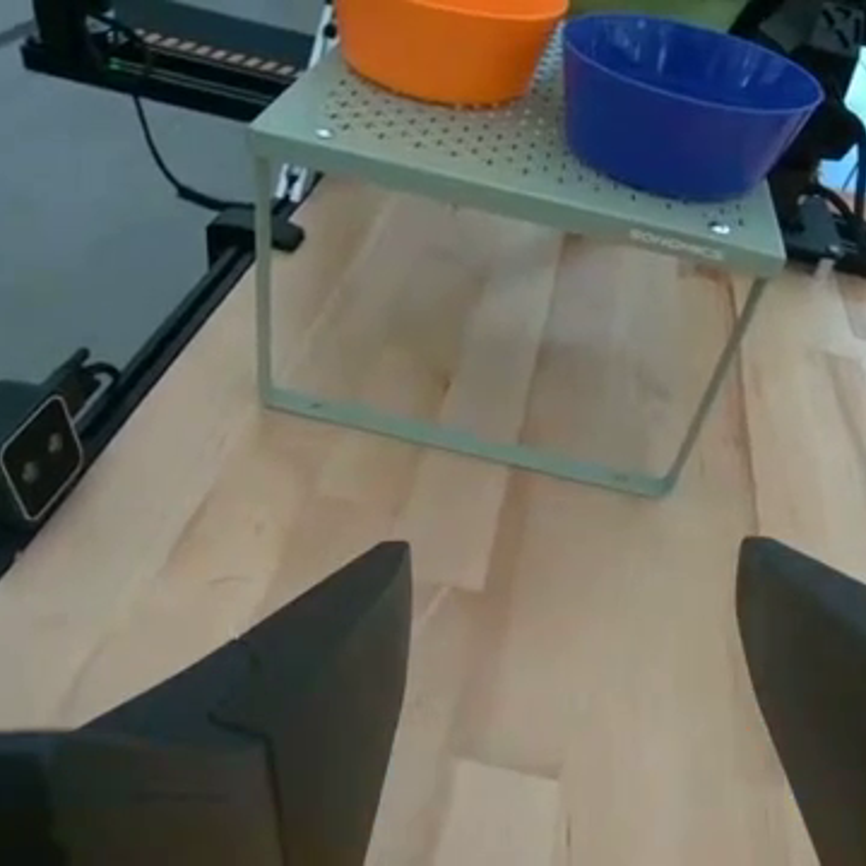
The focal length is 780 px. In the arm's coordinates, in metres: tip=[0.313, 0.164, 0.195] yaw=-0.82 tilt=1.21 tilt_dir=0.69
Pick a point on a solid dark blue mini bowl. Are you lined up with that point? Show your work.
Solid dark blue mini bowl: pixel (689, 104)
Spot straight below the gripper: below the picture
Gap right in the picture ≈ 0.061 m
Gap up in the picture ≈ 0.245 m
Picture right, in the arm's axes = (cos(yaw), sin(yaw)) = (cos(-0.82), sin(-0.82)) = (0.682, -0.731)
Picture up, in the arm's axes = (-sin(yaw), cos(yaw)) = (0.731, 0.682)
Move = gap right × picture right + gap up × picture up = 0.061 × (0.682, -0.731) + 0.245 × (0.731, 0.682) = (0.221, 0.122) m
Target = tip + move = (0.313, 0.164) + (0.221, 0.122) = (0.534, 0.286) m
Length of the move = √(0.221² + 0.122²) = 0.252 m
Lined up (within 0.02 m)? 0.252 ≥ 0.02, so no
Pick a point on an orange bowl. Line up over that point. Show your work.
Orange bowl: pixel (448, 51)
Spot straight below the gripper: below the picture
Gap right in the picture ≈ -0.036 m
Gap up in the picture ≈ 0.309 m
Picture right, in the arm's axes = (cos(yaw), sin(yaw)) = (cos(-0.82), sin(-0.82)) = (0.682, -0.731)
Picture up, in the arm's axes = (-sin(yaw), cos(yaw)) = (0.731, 0.682)
Move = gap right × picture right + gap up × picture up = -0.036 × (0.682, -0.731) + 0.309 × (0.731, 0.682) = (0.201, 0.237) m
Target = tip + move = (0.313, 0.164) + (0.201, 0.237) = (0.514, 0.401) m
Length of the move = √(0.201² + 0.237²) = 0.311 m
Already lined up (within 0.02 m)? 0.311 ≥ 0.02, so no
